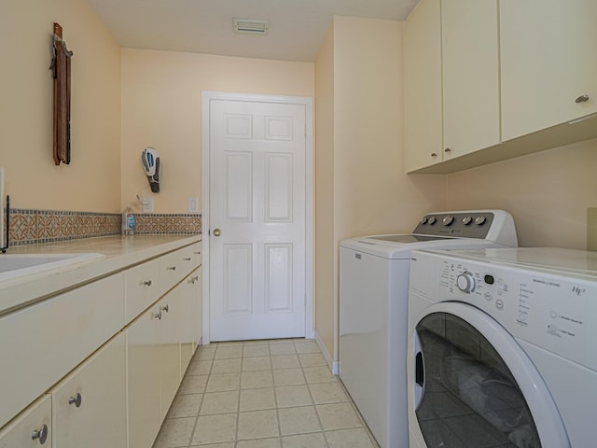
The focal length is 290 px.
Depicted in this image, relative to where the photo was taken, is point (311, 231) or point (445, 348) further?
point (311, 231)

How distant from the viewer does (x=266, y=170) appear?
2.45m

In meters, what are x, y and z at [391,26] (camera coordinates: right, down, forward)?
(0.64, -1.35, 1.98)

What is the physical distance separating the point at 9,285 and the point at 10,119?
1.16m

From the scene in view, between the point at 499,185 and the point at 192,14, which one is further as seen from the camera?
the point at 192,14

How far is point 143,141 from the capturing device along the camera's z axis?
232cm

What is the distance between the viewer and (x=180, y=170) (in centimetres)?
235

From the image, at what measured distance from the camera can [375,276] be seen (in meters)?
1.31

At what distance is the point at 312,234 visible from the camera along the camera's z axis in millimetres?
2492

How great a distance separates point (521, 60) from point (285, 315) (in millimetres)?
2197

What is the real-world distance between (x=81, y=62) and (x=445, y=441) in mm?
2544

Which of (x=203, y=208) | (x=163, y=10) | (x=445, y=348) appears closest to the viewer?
(x=445, y=348)

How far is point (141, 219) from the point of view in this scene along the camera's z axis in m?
2.29

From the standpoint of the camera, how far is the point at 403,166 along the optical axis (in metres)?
2.01

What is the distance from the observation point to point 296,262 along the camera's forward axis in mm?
2494

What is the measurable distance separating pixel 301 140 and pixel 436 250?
1681mm

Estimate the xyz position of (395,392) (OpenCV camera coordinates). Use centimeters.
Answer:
(39, 67, 116)

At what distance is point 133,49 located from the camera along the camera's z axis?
7.55ft

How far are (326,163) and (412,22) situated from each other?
1041 millimetres

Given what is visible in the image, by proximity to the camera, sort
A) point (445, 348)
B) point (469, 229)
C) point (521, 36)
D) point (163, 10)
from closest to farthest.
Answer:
point (445, 348)
point (521, 36)
point (469, 229)
point (163, 10)

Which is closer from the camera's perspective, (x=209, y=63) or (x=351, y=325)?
(x=351, y=325)

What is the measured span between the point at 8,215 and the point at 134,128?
1360 millimetres

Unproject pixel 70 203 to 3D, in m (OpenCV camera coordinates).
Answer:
(-1.28, -0.11, 1.62)
